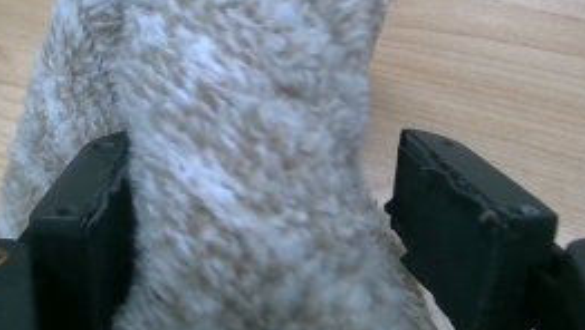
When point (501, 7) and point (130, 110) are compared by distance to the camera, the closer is point (130, 110).
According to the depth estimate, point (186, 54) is 8 cm from the camera.
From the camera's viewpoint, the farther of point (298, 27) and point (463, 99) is point (463, 99).
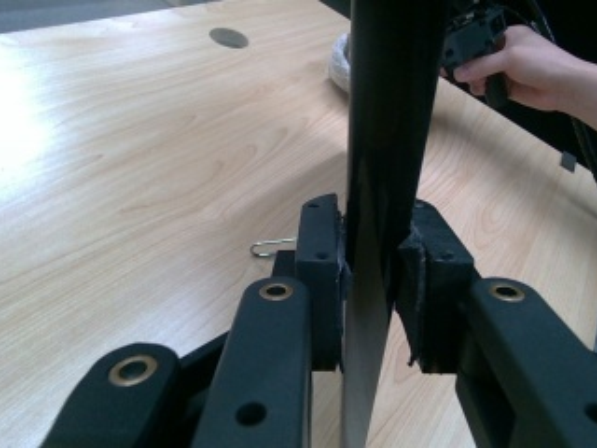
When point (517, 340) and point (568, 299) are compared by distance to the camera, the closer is point (517, 340).
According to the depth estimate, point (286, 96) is 46 cm from the camera.
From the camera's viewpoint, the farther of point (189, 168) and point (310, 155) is point (310, 155).
